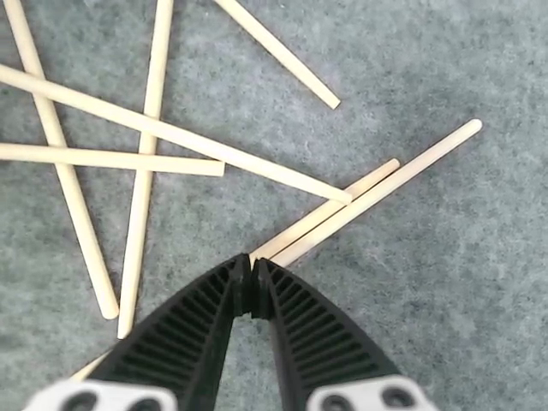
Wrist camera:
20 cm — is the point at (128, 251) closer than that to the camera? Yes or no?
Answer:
Yes.
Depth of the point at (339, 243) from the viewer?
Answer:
Roughly 15.4 cm.
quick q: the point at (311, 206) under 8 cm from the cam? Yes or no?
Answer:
No.
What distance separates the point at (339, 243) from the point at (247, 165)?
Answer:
Roughly 4.8 cm.
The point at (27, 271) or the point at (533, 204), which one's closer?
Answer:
The point at (27, 271).
